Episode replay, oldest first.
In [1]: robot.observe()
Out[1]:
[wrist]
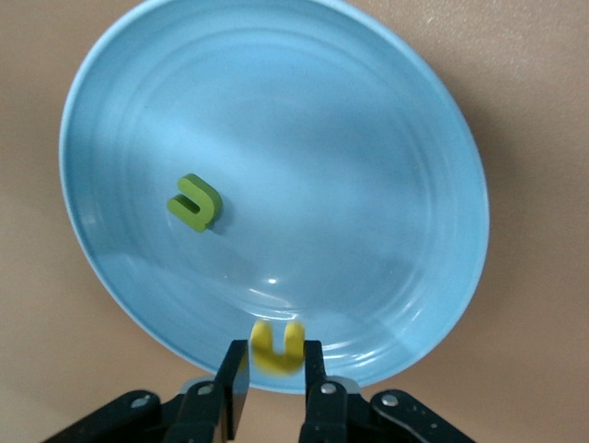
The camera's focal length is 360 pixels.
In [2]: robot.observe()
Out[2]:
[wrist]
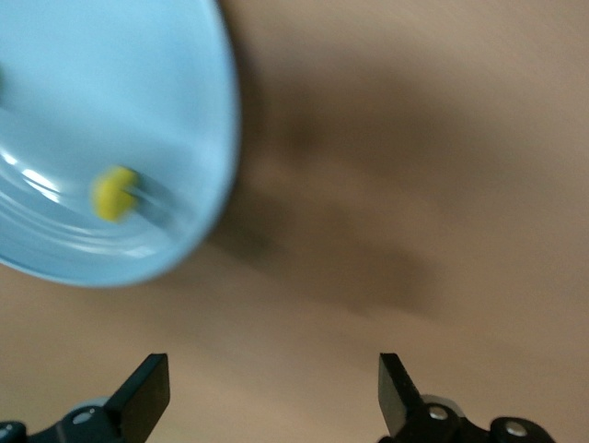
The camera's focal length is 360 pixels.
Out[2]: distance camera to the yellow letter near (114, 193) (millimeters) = 167
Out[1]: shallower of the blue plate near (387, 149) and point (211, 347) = blue plate near (387, 149)
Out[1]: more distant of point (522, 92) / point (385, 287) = point (385, 287)
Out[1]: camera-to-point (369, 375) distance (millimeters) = 182
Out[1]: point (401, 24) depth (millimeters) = 134
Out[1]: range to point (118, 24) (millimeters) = 132
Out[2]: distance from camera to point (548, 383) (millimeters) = 202
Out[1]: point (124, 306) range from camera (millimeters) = 202
